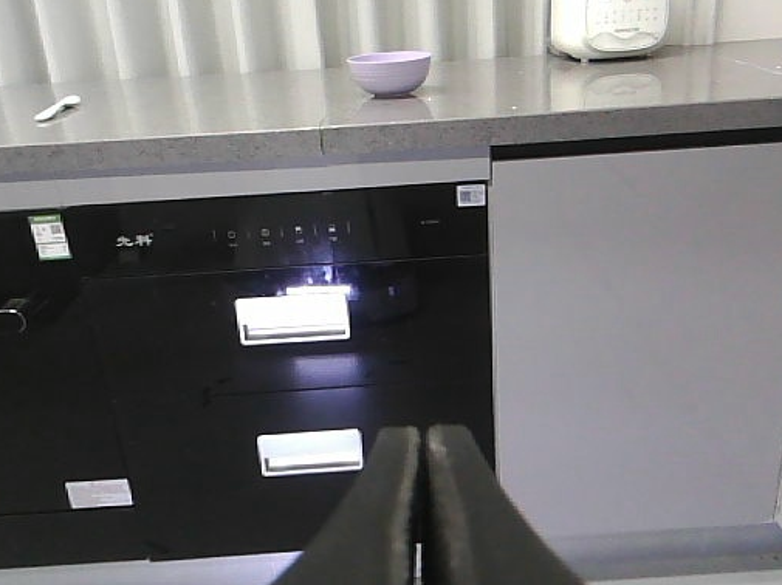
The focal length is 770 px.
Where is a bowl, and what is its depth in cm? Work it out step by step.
Location: (386, 75)
Edge pixels: (352, 74), (426, 74)
Span in the image = 426 - 352 = 74 px
Actual span ≈ 11.4 cm
Depth = focal length × actual span / span in the image = 770 × 11.4 / 74 = 118.6 cm
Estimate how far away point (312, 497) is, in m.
1.276
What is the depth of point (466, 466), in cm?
10.2
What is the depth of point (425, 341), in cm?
116.5
